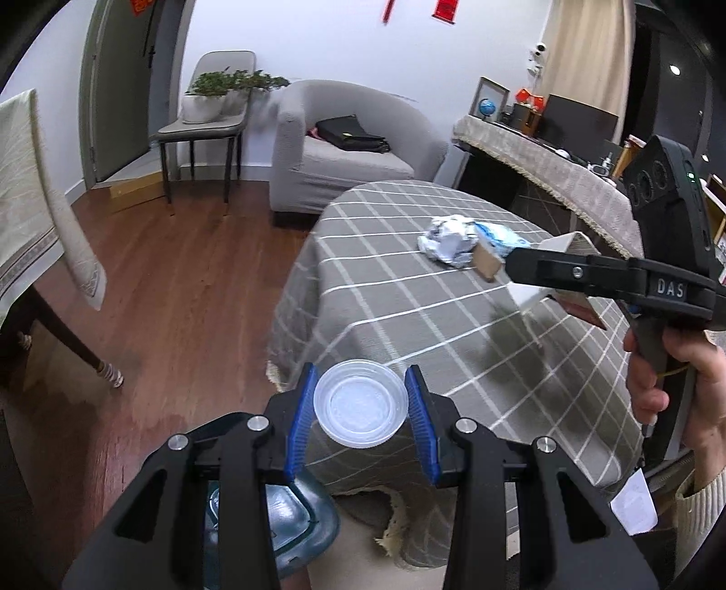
The vector from the surface at (542, 204) to the surface at (213, 442) has a length of 1853 millimeters.
Checking the surface at (143, 326) against the round checked table at (386, 291), the one with less depth is the round checked table at (386, 291).
Measured from the camera, the farther of the surface at (542, 204) and the grey armchair at (349, 150) is the surface at (542, 204).
